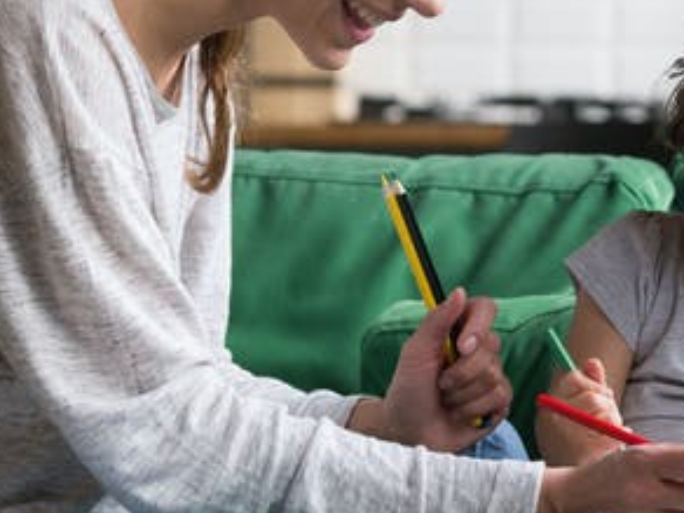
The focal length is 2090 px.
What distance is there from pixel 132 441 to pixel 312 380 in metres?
0.72

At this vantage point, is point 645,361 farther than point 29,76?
Yes

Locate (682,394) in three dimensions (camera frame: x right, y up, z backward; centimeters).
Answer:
(29, -12, -177)

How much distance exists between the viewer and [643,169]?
7.08 feet

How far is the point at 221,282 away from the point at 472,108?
2.90 meters

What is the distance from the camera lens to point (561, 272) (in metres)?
2.07

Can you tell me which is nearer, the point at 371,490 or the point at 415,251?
the point at 371,490

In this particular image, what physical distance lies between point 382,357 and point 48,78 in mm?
610

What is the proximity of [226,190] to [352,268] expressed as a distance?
1.19ft

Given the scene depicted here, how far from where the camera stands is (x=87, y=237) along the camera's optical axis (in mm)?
1393

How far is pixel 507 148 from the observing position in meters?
3.63

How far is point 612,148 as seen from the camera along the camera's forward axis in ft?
11.4

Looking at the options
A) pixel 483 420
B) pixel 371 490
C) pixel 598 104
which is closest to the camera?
pixel 371 490

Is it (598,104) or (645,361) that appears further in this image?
(598,104)

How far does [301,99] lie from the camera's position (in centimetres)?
437

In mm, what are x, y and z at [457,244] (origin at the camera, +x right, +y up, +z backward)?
(116, 12, -2099)

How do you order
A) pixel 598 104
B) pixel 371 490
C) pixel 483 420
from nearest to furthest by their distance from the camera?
pixel 371 490 < pixel 483 420 < pixel 598 104

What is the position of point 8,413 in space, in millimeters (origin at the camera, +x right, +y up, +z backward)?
(-236, -111, -1507)

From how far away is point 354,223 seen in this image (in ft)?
7.00

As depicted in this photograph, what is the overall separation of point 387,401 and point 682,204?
23.7 inches

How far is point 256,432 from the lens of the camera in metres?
1.37

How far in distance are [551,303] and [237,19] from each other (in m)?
0.49

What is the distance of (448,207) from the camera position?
213 cm
